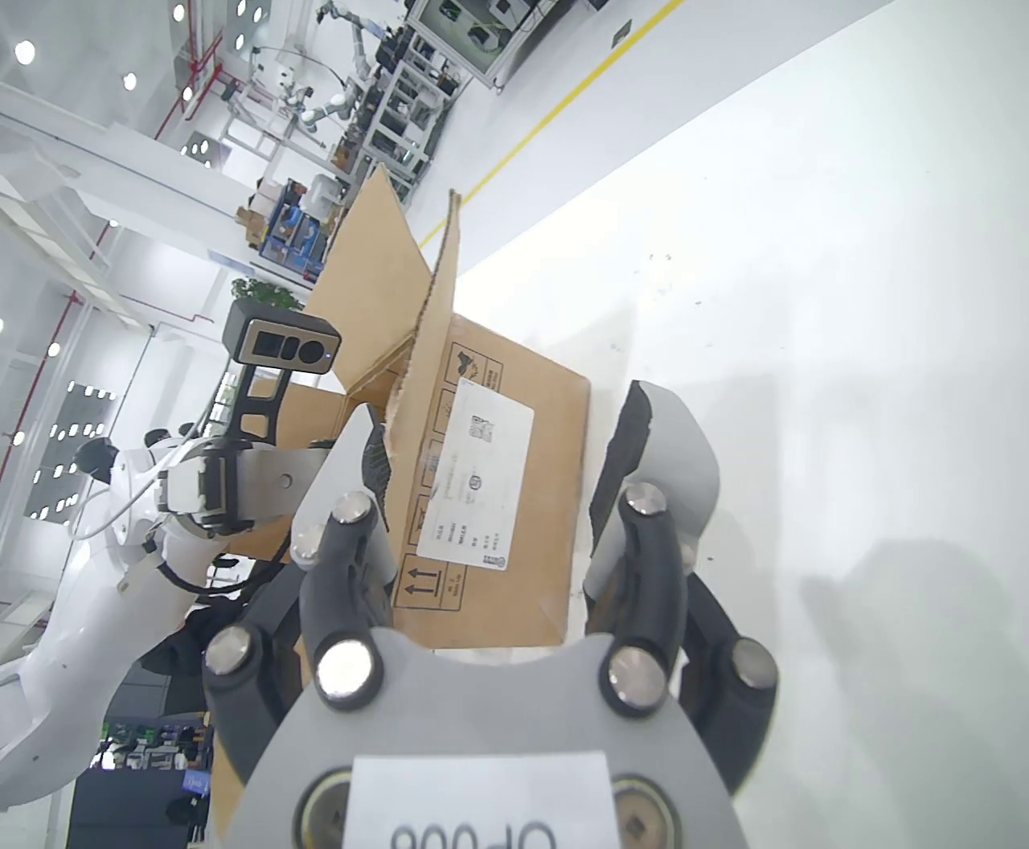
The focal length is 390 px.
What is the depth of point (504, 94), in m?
2.604
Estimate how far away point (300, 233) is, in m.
4.498
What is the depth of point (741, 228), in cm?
27.3
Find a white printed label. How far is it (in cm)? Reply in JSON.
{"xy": [473, 499], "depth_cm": 27.1}
